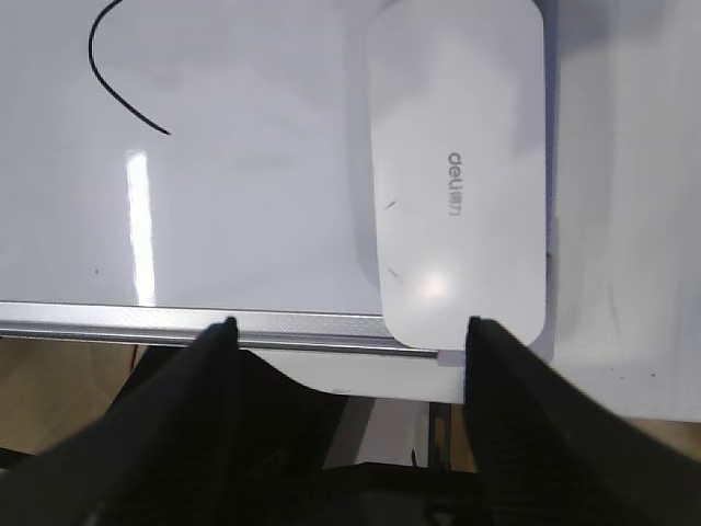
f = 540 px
Calculate the distance from the eraser at (458, 166) to pixel (652, 369). In mm, please.
132 mm.
Estimate the distance from the camera to pixel (42, 133). In mm, please.
258 mm.
depth of pixel (131, 42) relative to the eraser at (458, 166), how much more
In mm, please.
50 mm.
What is the distance between the camera and pixel (467, 174), in mm?
192 mm.
